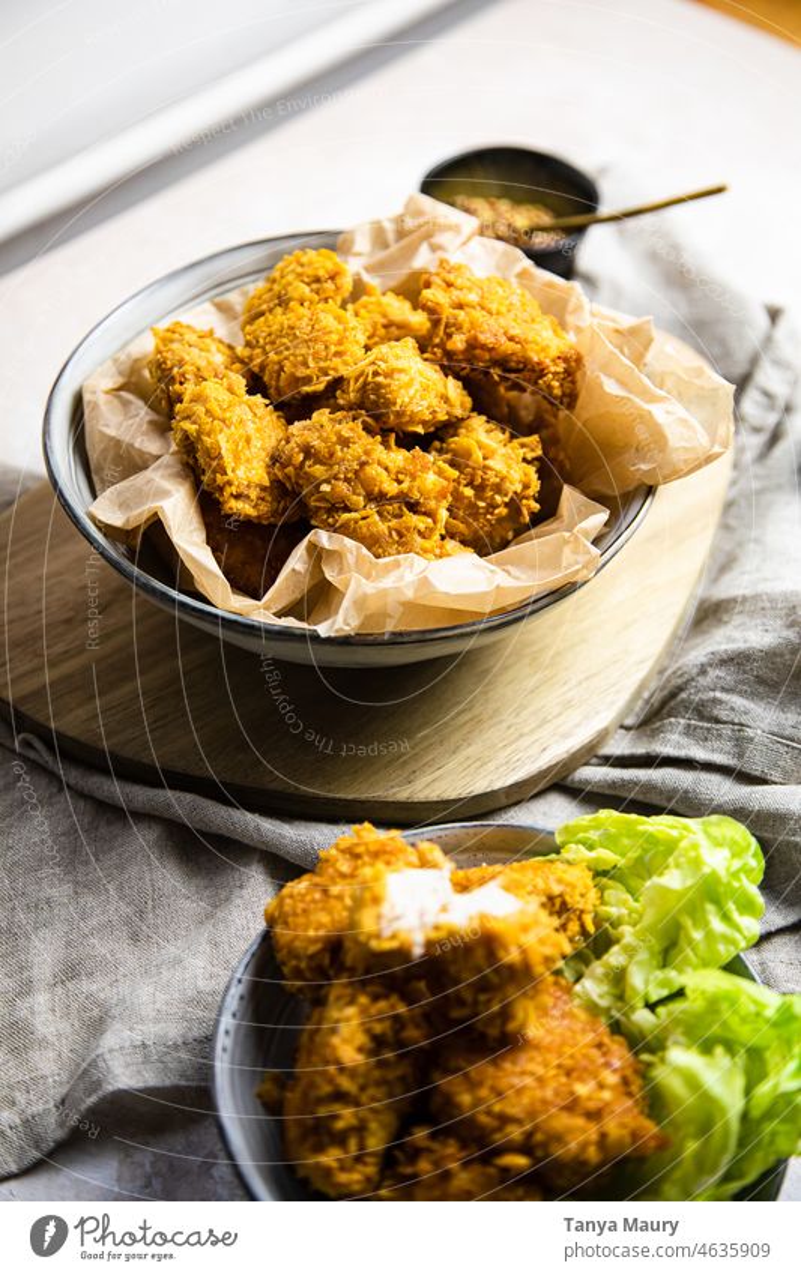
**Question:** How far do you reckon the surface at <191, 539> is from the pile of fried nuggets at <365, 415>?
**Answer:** 3.1 in

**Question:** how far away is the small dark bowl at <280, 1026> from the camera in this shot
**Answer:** 24.2 in

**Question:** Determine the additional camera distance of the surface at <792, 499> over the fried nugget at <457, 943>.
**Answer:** 10.5 in

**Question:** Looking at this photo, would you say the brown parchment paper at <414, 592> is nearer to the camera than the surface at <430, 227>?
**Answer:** yes

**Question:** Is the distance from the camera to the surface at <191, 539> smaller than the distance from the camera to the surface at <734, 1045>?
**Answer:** no

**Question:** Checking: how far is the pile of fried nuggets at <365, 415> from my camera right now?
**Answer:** 27.8 in

